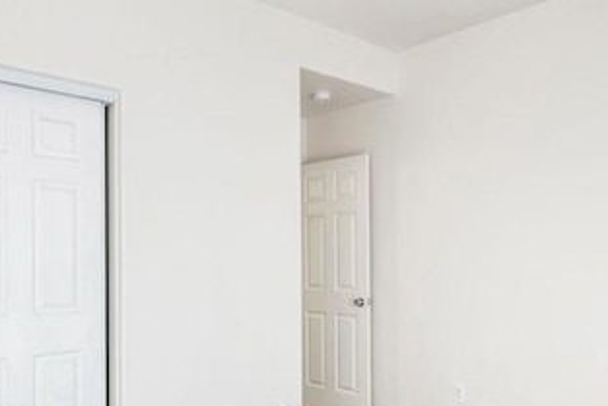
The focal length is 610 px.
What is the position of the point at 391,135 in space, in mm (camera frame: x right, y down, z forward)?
(628, -469, 4465)

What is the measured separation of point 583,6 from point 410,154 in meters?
1.36

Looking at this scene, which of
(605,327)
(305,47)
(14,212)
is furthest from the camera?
(305,47)

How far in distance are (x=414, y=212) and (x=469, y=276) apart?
0.61 m

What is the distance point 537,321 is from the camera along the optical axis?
353 centimetres

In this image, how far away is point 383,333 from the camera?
172 inches

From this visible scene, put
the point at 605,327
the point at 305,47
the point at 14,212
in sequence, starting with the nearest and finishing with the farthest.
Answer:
the point at 14,212, the point at 605,327, the point at 305,47

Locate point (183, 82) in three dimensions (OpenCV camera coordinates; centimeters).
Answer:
(-61, -60, 322)

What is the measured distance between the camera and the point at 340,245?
4646 millimetres

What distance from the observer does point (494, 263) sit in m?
3.77

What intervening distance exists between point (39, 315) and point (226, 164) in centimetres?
122

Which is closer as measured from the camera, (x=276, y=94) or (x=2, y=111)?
(x=2, y=111)

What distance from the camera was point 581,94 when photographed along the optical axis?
11.4 ft

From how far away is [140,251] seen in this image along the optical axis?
9.65ft

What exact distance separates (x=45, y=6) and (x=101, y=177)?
75 centimetres

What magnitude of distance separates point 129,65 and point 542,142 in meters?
2.31

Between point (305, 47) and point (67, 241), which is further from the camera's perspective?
point (305, 47)

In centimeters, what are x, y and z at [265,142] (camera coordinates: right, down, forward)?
(-22, -33, 357)

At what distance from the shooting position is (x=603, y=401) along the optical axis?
321 centimetres

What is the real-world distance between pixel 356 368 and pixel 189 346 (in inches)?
68.8

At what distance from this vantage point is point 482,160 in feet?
12.8

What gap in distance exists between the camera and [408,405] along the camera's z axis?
4159 mm

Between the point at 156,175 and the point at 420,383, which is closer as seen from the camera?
the point at 156,175
